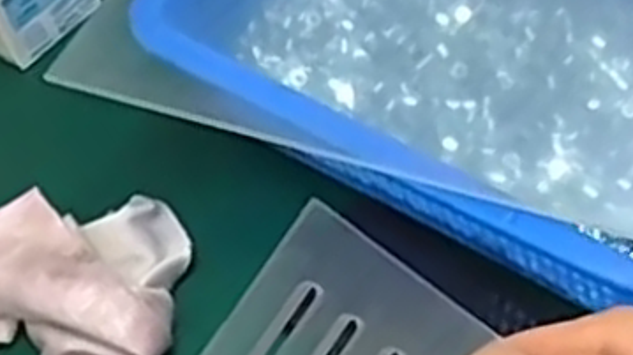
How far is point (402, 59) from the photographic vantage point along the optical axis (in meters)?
0.592

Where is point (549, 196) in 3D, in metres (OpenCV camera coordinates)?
(0.110, 0.009, 0.533)

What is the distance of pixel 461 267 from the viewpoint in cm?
55.7

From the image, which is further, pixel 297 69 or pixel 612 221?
pixel 297 69

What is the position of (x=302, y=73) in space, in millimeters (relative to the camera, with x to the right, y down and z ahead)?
(-7, -54, 596)

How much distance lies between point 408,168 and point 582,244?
0.262ft

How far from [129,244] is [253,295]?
19.2cm

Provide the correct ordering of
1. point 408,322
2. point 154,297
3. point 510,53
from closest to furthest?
point 408,322
point 154,297
point 510,53

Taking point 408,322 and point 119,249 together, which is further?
point 119,249

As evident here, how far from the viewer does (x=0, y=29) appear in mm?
661

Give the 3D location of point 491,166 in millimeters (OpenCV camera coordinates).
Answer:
(84, -5, 546)

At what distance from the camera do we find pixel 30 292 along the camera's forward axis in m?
0.541

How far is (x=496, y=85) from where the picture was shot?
58.1cm

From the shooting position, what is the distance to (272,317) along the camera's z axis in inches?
15.58

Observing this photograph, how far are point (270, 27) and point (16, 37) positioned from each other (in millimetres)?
156

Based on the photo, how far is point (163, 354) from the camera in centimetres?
53.4

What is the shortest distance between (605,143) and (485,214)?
14.1 centimetres

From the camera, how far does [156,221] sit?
585mm

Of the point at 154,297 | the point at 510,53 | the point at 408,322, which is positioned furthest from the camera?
the point at 510,53

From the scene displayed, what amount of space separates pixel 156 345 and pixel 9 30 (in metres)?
0.230

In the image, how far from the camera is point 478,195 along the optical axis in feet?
1.496

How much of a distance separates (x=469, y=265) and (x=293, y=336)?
7.07 inches

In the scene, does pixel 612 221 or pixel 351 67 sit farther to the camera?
pixel 351 67
